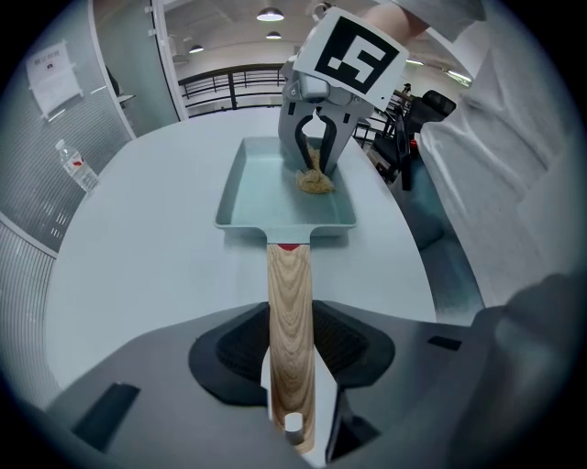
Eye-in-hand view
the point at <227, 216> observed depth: 0.17 m
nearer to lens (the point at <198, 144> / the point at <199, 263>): The point at <199, 263>
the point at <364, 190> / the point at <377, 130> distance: 1.92 m
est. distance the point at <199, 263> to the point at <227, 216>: 0.07 m
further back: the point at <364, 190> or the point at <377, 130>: The point at <377, 130>
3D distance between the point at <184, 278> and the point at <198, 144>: 0.32 m
